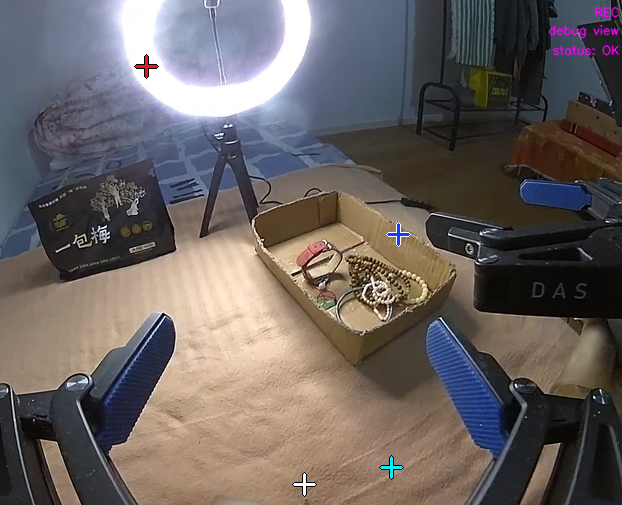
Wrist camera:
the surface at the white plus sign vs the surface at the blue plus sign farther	The surface at the blue plus sign.
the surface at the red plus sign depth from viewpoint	32.9 cm.
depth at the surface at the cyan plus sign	24.5 cm.
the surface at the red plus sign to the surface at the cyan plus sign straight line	55.0 cm.
